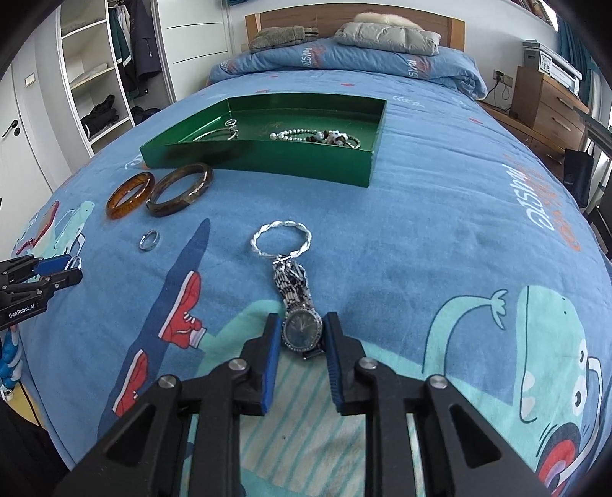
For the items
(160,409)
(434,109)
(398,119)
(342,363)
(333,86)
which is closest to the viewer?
(160,409)

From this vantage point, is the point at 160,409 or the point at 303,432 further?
the point at 303,432

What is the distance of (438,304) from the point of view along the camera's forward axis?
0.12 metres

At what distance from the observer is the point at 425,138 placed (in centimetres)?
26.4

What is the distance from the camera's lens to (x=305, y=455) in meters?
0.08

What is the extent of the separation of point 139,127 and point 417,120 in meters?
0.81

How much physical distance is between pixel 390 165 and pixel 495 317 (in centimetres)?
17.0

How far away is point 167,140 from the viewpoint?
278mm

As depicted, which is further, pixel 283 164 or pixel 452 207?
pixel 283 164

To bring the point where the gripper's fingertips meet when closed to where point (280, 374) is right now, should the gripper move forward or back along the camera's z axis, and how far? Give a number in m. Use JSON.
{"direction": "back", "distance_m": 0.025}

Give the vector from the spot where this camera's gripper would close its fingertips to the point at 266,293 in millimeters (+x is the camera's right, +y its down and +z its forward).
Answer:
(-22, -16, 2)

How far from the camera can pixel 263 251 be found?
14.9cm

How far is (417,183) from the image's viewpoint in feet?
0.61

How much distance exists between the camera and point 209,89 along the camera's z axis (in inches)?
32.04

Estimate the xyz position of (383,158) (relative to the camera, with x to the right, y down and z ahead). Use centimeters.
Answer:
(8.4, -10.2, 21.9)

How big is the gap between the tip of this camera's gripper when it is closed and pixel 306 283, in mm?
22

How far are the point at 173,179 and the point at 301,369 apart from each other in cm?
23.2

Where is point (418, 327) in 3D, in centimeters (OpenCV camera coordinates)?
(6.0, 3.7, 10.9)

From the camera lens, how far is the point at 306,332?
110mm

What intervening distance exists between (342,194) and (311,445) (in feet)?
0.56

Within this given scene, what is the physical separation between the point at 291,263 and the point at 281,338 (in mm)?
45

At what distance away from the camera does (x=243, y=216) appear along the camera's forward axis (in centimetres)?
17.1

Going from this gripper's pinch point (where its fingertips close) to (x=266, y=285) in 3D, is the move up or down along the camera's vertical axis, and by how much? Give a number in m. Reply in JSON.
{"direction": "up", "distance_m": 0.020}

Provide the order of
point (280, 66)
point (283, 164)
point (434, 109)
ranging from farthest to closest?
point (280, 66)
point (434, 109)
point (283, 164)

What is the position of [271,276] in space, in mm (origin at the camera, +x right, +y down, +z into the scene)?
(-18, 11, 138)

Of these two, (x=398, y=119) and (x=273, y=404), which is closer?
(x=273, y=404)

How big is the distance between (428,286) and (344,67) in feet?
4.03
